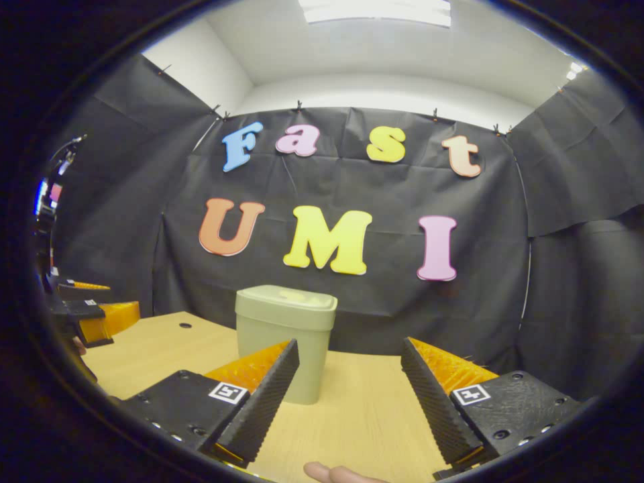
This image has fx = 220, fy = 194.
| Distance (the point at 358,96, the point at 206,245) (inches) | 55 |
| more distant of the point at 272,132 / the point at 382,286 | point at 272,132 |
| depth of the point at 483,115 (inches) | 34 |
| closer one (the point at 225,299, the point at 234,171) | point at 225,299 |
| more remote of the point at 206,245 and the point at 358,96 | point at 358,96 |
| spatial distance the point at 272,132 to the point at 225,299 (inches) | 40 |
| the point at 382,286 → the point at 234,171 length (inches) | 38 |
